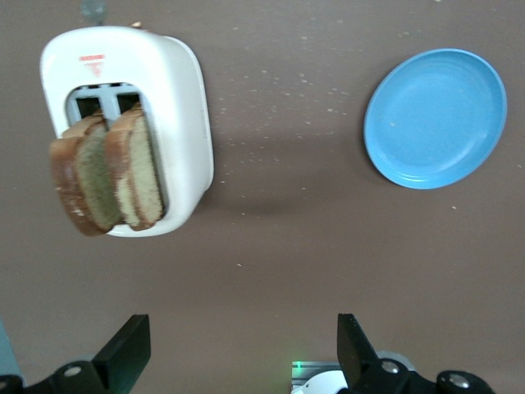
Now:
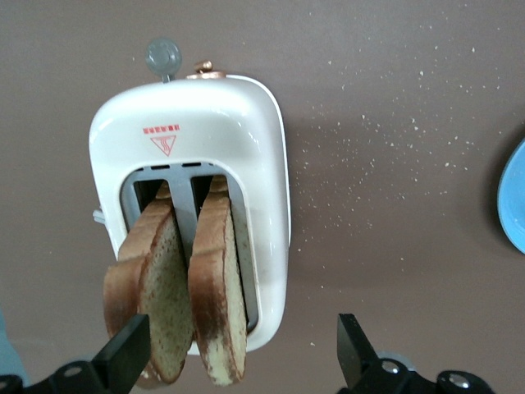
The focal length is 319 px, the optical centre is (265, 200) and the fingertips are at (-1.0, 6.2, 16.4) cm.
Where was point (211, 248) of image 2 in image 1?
[121, 129]
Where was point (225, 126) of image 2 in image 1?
[135, 55]
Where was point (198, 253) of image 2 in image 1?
[113, 131]
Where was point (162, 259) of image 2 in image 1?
[94, 147]
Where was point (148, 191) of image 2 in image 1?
[87, 110]
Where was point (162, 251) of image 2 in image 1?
[94, 142]
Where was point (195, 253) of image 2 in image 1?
[111, 131]
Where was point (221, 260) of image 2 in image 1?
[127, 134]
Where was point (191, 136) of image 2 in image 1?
[114, 63]
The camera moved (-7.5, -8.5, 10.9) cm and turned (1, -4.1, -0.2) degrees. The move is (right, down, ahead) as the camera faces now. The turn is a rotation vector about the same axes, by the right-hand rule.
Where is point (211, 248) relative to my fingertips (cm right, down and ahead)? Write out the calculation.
In image 1: (121, 129)
Lens distortion: small
Corrected for the turn = (121, 129) rotated by (-1, 4.1, 0.2) degrees = (148, 136)
Disparity in y = 136 - 248 = -112 px
Pixels from centre = 136 - 200 = -64 px
Depth = (focal length * move down - pixels from centre * move ahead) / disparity = (319 * (-8.5) - (-64) * 10.9) / (-112) = (-2711.5 - (-697.6)) / (-112) = -2013.9 / (-112) = 18.0 cm
Right of the camera = (x - centre x) * depth / focal length = (211 - 265) * 18.0 / 319 = -3.0 cm
Down from the camera = (y - centre y) * depth / focal length = (248 - 200) * 18.0 / 319 = 2.7 cm
Offset = (right, down, depth) - fingertips = (-3.0, 2.7, 18.0) - (-1.0, 6.2, 16.4) = (-2.0, -3.5, 1.6) cm
Is that point where the fingertips would close? no
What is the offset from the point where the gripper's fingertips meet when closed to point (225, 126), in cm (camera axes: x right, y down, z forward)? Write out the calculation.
In image 1: (135, 55)
Lens distortion: small
Corrected for the turn = (135, 55) rotated by (-1, 4.1, 0.2) degrees = (162, 65)
Disparity in x = 162 - 225 = -63 px
Pixels from centre = 162 - 265 = -103 px
Depth = (focal length * move right - pixels from centre * move ahead) / disparity = (319 * (-7.5) - (-103) * 10.9) / (-63) = (-2392.5 - (-1122.7)) / (-63) = -1269.8 / (-63) = 20.2 cm
Right of the camera = (x - centre x) * depth / focal length = (225 - 265) * 20.2 / 319 = -2.5 cm
Down from the camera = (y - centre y) * depth / focal length = (126 - 200) * 20.2 / 319 = -4.7 cm
Offset = (right, down, depth) - fingertips = (-2.5, -4.7, 20.2) - (-1.0, 6.2, 16.4) = (-1.5, -10.9, 3.8) cm
Is that point where the fingertips would close? no
